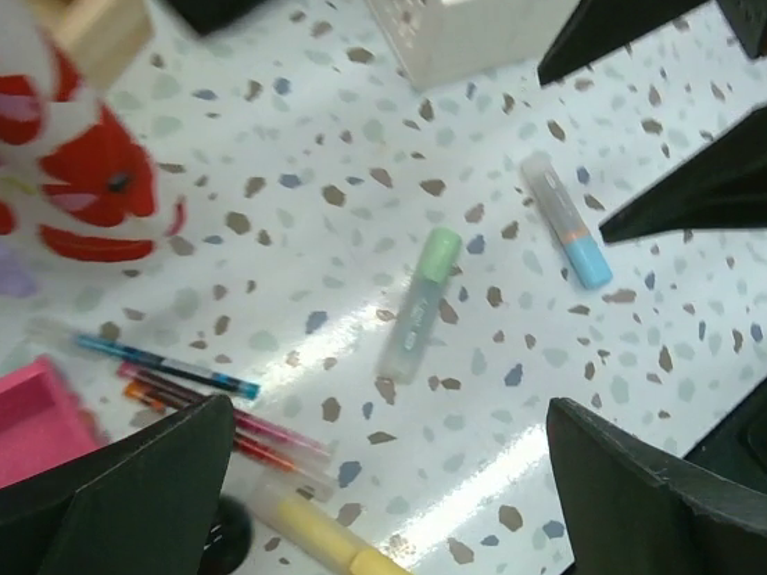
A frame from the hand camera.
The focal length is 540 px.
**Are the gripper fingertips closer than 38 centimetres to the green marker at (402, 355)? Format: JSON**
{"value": true}

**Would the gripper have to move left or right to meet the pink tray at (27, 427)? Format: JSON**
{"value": "left"}

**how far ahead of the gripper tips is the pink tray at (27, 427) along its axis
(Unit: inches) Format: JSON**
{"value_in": 1.0}

